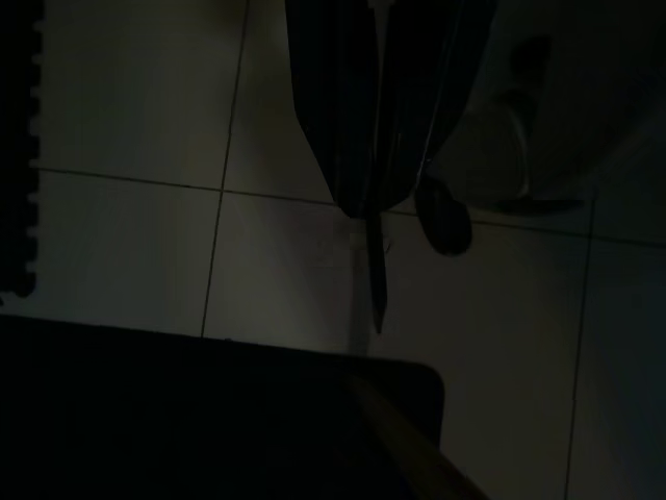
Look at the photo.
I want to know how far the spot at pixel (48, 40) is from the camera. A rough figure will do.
Maybe 26 inches.
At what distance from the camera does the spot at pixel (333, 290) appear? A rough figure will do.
Roughly 26 inches from the viewpoint.
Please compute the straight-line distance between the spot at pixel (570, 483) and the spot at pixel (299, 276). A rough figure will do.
The distance is about 22 inches.
